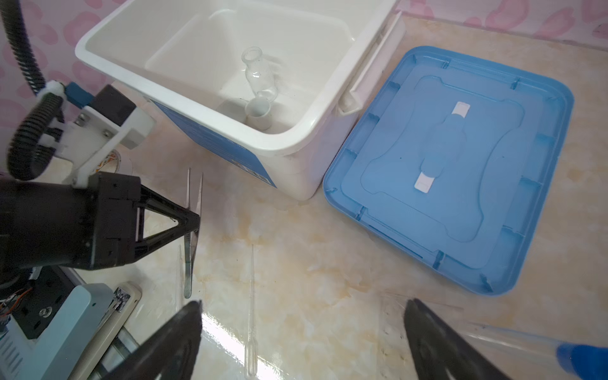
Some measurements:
Q1. If someone wants the gripper to back off from the blue lid, which way, left or right, should they move it in the camera's view?
(A) right (B) left
A1. (B) left

Q2. In a per-half count of items, which half's total, right or left, does the white tub @ (x=165, y=46) add to?
(A) right (B) left
A2. (B) left

Q3. Sorting detections by x descending, would the blue lid come after or before an object sitting exactly at the image centre?
(A) before (B) after
A3. (A) before

